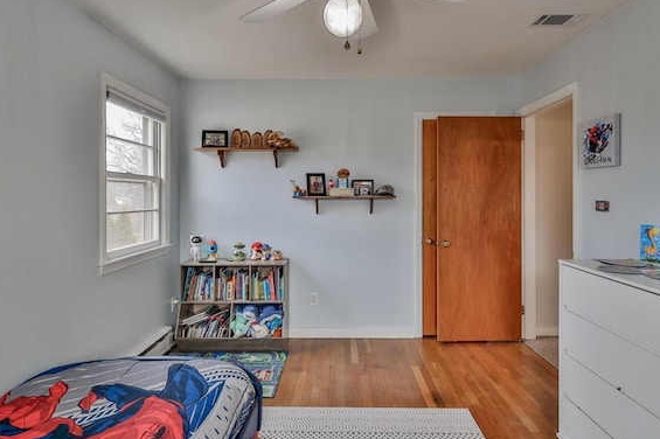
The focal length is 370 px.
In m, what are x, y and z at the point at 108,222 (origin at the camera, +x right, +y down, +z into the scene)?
(-1.55, 0.02, 2.66)

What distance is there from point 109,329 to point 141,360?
0.66m

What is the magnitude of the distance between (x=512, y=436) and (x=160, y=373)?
1956mm

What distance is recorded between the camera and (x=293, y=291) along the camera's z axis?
12.0ft

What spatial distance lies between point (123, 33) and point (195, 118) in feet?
3.63

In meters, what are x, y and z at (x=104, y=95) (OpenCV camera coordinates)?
(-1.46, -0.81, 2.46)

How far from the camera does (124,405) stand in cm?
161

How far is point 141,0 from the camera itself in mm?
2179

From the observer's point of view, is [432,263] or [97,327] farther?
[432,263]

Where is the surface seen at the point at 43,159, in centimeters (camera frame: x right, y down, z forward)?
(-149, -32, 199)

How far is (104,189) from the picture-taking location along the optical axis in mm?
2483

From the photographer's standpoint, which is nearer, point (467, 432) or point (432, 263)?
point (467, 432)

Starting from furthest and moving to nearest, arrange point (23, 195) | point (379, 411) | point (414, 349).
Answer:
point (414, 349) → point (379, 411) → point (23, 195)

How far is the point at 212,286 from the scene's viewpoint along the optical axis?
3.42 meters

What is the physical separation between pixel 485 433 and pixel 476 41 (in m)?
2.61

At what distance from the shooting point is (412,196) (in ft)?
11.9

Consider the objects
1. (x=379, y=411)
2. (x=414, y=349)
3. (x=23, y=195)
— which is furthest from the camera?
(x=414, y=349)

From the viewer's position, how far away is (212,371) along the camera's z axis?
190cm

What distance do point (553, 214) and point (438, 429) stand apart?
2.45 m

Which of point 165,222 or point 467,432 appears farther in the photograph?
point 165,222

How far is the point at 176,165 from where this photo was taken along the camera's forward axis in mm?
3639

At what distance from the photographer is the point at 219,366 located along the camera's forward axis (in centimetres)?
197

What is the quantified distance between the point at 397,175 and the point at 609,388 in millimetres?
2380
